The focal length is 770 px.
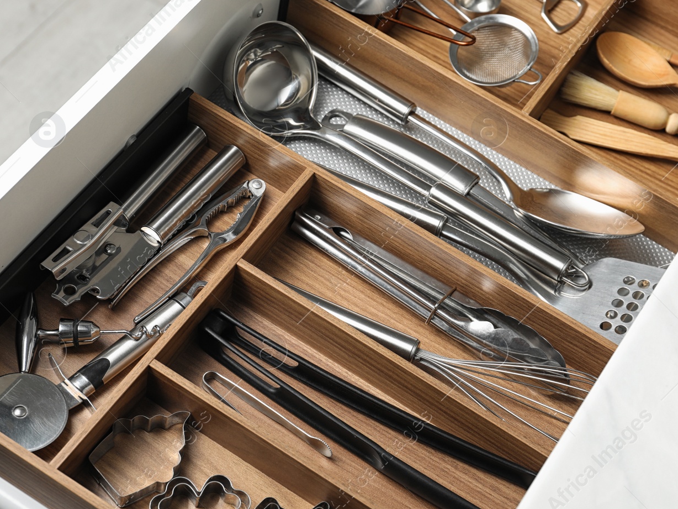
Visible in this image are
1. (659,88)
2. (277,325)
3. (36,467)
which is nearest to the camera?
(36,467)

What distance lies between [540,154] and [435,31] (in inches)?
9.2

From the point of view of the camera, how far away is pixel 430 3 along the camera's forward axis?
104cm

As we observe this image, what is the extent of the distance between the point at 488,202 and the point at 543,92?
156 mm

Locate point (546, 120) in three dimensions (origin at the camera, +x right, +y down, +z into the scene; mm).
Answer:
(260, -168, 952)

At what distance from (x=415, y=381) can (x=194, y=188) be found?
0.32 m

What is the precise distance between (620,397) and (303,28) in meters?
0.68

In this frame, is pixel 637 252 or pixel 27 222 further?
pixel 637 252

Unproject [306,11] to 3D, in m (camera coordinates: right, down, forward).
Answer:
(-0.04, -0.30, 0.95)

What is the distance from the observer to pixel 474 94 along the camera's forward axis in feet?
2.90

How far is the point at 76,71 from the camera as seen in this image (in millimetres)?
1398

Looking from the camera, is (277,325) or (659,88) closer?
(277,325)

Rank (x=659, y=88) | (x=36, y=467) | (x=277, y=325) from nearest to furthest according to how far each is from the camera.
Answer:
1. (x=36, y=467)
2. (x=277, y=325)
3. (x=659, y=88)

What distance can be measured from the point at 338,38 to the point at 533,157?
28cm

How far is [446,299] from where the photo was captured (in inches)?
32.7

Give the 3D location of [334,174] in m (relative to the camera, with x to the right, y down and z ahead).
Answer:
(0.00, -0.09, 0.88)

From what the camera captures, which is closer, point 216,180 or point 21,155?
point 21,155

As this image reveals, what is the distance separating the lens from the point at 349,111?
0.96 metres

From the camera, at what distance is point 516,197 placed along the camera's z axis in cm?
89

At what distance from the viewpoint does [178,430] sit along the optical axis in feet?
2.54

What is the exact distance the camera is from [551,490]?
419mm

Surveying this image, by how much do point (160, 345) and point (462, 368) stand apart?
1.01ft

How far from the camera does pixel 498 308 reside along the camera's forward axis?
0.83m
